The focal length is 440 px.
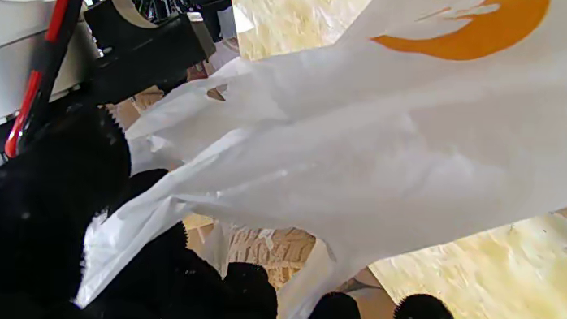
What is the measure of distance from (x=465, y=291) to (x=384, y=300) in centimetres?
17.2

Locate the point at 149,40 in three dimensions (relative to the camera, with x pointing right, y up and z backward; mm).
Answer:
(-46, 41, -146)

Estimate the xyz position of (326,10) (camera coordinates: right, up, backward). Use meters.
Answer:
(0.043, 0.158, -0.485)

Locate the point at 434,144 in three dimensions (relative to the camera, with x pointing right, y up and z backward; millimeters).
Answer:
(41, 4, -135)

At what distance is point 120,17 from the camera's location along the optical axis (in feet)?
0.487

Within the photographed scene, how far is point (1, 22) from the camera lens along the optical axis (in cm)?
12.7

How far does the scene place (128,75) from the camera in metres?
0.149

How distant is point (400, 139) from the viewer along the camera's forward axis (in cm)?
13.3

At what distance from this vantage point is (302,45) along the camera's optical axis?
571mm

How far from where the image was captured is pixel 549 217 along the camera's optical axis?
320 millimetres

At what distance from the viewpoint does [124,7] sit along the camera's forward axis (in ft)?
0.503

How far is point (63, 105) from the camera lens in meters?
0.149

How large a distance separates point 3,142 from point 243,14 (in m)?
0.652

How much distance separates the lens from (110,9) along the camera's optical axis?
15.0cm
